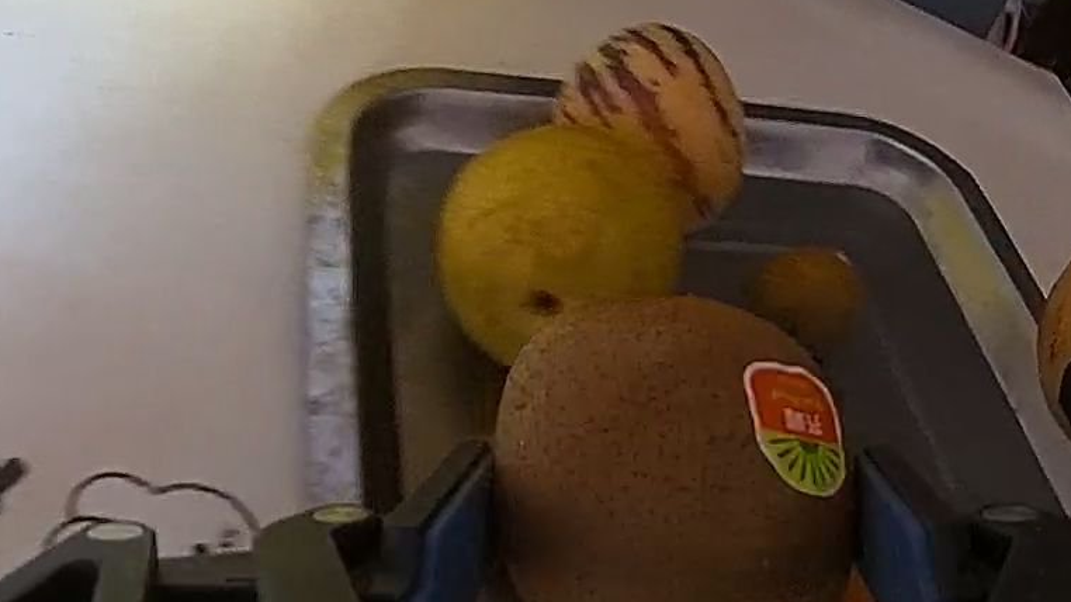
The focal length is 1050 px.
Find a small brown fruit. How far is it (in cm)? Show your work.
Position in the image: (807, 290)
Edge pixels: (767, 259), (852, 323)
Size in pixels = sqrt((852 - 767)^2 + (323 - 259)^2) = 106 px
Actual size ≈ 2.8 cm
Depth = focal length * actual size / size in pixels = 1050 * 2.8 / 106 = 27.7 cm
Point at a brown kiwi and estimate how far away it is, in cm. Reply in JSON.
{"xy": [666, 480], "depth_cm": 12.8}
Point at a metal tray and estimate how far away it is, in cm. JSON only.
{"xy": [926, 213], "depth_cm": 33.3}
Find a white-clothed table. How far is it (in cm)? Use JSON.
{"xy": [6, 30], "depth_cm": 25.7}
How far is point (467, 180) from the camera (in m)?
0.220
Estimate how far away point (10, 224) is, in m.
0.210
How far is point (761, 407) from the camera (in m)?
0.136
